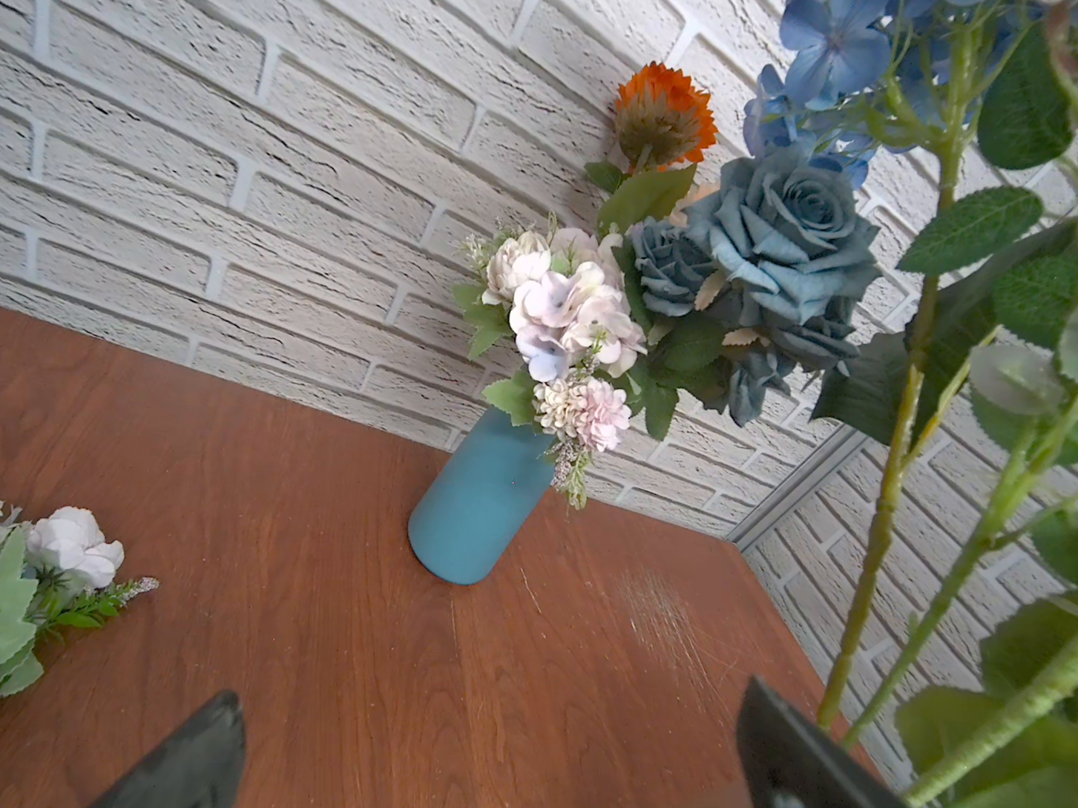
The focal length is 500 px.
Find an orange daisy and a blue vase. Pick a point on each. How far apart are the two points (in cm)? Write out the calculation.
Orange daisy: at (664, 116), depth ≈ 41.7 cm
Blue vase: at (477, 501), depth ≈ 44.7 cm
Offset in the image plane ≈ 34.4 cm
Depth offset = 44.7 - 41.7 = 3.0 cm
Straight-line distance = sqrt(offset in the image plane^2 + depth offset^2) = sqrt(34.4^2 + 3.0^2) = 34.5 cm
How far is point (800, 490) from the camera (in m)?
0.848
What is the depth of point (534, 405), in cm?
33.2
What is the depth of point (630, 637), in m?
0.575
